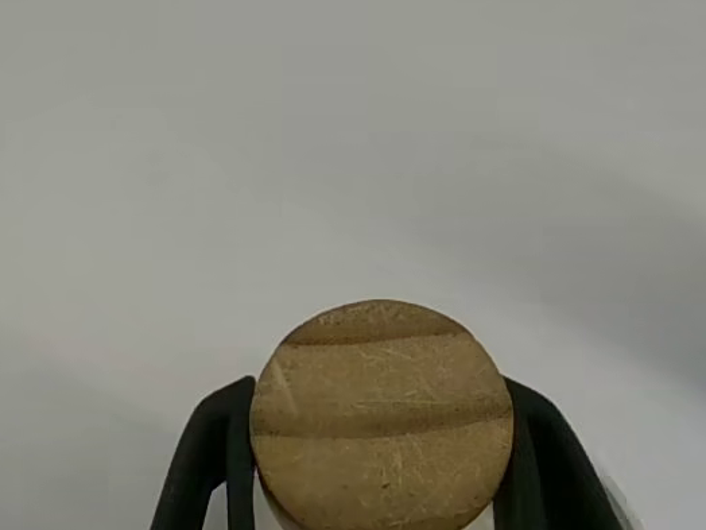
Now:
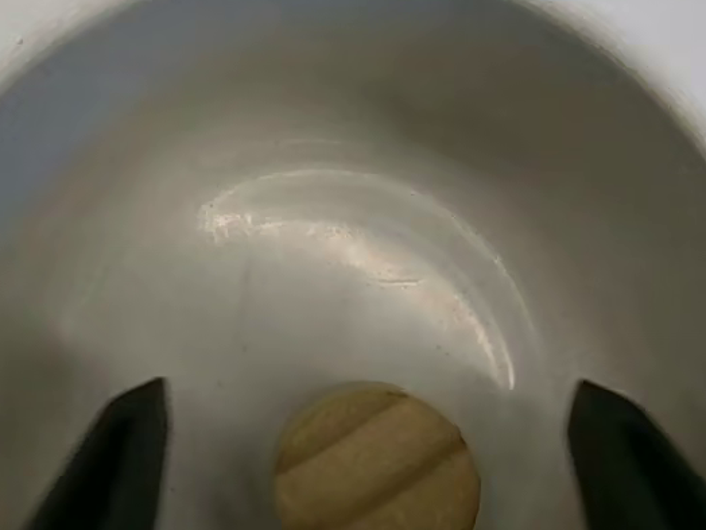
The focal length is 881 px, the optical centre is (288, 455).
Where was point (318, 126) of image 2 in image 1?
hidden
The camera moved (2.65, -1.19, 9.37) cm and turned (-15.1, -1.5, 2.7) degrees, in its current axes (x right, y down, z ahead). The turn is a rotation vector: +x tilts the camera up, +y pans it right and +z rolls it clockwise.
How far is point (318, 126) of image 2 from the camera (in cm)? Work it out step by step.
Same point in image 1: hidden, so can't triangulate
Depth by eye ≈ 14.6 cm
